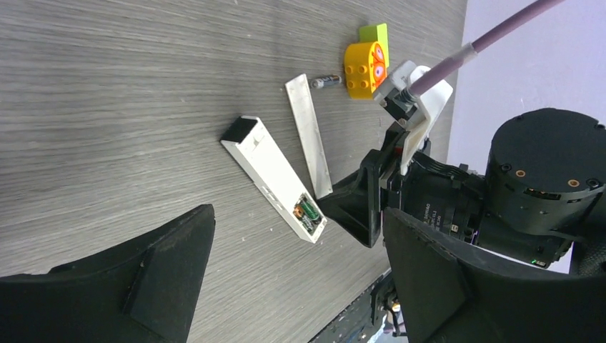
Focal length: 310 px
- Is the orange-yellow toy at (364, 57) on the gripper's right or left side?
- My answer: right.
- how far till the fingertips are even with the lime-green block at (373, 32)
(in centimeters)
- 26.4 cm more.
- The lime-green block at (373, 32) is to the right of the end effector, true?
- Yes.
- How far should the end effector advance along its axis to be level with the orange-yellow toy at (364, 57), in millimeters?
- The orange-yellow toy at (364, 57) is 223 mm ahead.
